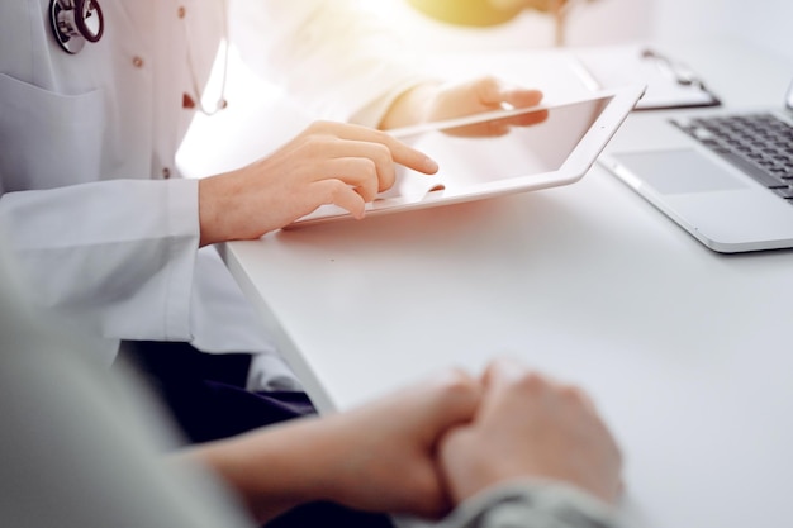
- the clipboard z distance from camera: 1324 mm
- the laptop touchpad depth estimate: 1090 mm
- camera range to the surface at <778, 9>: 1466 mm
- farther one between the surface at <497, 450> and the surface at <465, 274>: the surface at <465, 274>
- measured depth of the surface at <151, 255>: 960 mm
